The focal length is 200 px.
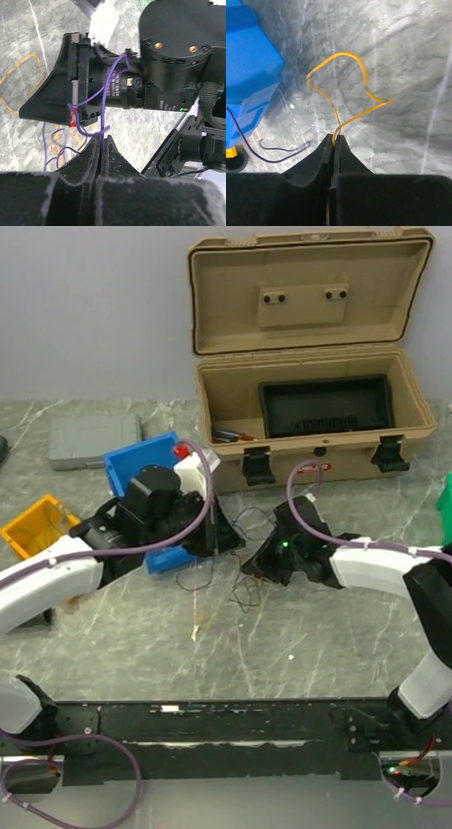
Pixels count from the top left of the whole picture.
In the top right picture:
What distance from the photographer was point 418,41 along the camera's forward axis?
101 millimetres

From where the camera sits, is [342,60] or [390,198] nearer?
[390,198]

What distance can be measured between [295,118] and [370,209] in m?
0.204

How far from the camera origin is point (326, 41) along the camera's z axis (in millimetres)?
143

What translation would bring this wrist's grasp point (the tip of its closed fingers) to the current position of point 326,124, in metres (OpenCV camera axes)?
(-0.010, -0.007, 0.042)

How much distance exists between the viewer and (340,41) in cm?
13.4

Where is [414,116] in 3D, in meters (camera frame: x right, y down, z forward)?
(0.047, 0.002, 0.125)

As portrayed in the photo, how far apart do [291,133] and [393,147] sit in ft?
0.468

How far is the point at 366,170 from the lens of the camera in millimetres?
83

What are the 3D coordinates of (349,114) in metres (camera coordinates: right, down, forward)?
(0.009, 0.001, 0.163)

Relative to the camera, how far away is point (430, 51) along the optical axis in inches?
3.94

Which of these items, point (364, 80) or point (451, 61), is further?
point (364, 80)

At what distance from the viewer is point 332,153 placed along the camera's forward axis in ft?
0.339

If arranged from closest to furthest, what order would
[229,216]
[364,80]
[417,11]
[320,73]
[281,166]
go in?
1. [229,216]
2. [417,11]
3. [364,80]
4. [320,73]
5. [281,166]

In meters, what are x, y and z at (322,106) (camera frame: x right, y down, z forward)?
(-0.014, -0.006, 0.181)

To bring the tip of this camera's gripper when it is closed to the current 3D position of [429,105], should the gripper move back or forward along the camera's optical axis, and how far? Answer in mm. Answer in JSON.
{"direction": "back", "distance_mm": 35}

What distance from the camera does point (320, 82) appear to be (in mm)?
168

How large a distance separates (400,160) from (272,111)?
0.170 metres

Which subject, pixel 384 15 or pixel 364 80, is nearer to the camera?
pixel 384 15

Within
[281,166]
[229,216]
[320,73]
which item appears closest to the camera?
[229,216]

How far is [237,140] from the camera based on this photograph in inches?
9.91

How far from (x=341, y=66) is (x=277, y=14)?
70 mm

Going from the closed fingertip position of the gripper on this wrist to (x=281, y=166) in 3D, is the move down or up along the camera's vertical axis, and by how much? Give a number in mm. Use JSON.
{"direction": "down", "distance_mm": 70}

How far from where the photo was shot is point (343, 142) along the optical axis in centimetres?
12.0

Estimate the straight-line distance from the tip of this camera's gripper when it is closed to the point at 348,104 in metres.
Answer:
0.028

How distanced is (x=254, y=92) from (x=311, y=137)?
3.58 inches

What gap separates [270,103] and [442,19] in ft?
0.674
